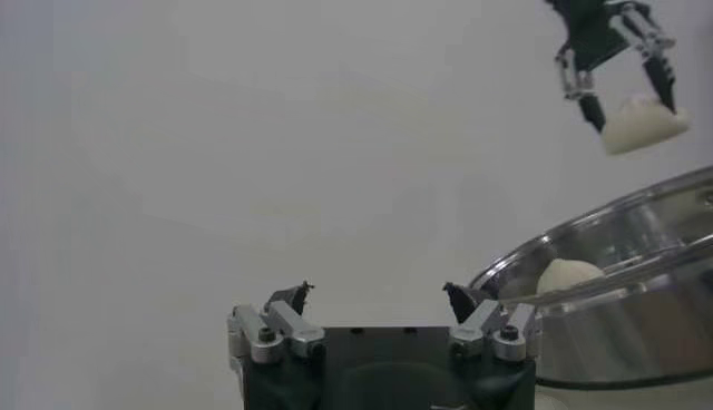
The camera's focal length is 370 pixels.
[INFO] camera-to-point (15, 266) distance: 55 cm
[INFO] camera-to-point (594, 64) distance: 41 cm
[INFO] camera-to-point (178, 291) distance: 58 cm
